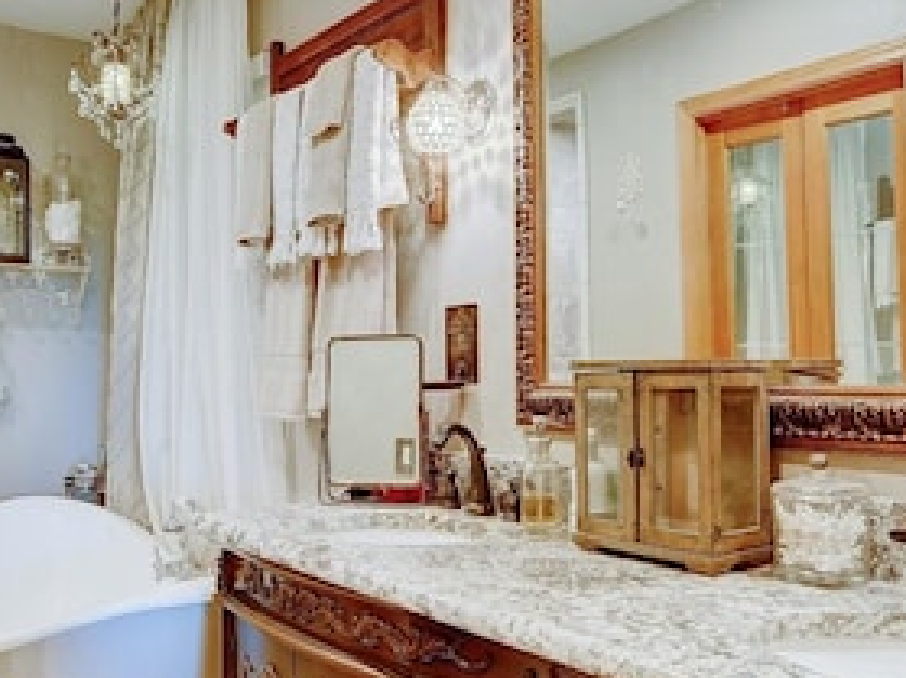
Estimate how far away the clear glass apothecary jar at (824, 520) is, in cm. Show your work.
Edge pixels: (823, 454), (824, 586)
Real size ≈ 18.3 cm
Size in the image = √((824 - 823)² + (586 - 454)²) = 132 px
Focal length ≈ 930 px
Depth = focal length · real size / size in the image = 930 · 18.3 / 132 = 128.9 cm
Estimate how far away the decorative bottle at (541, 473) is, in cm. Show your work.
Edge pixels: (542, 419), (538, 525)
Real size ≈ 20.2 cm
Size in the image = √((542 - 538)² + (525 - 419)²) = 106 px
Depth = focal length · real size / size in the image = 930 · 20.2 / 106 = 177.2 cm
